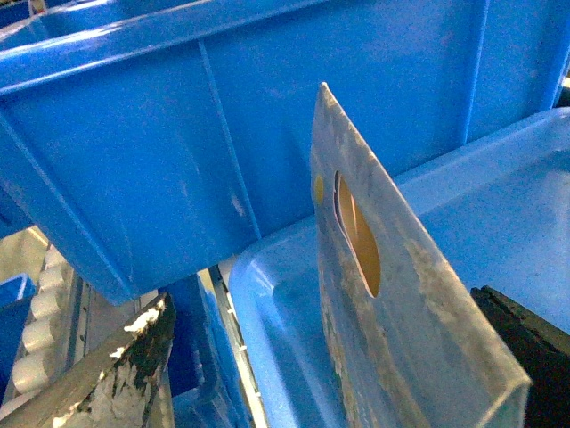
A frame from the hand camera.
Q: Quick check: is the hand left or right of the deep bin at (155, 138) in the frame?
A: right
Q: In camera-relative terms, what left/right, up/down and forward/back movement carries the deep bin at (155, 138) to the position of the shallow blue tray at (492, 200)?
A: 9 in right, then 1 in down, then 3 in forward
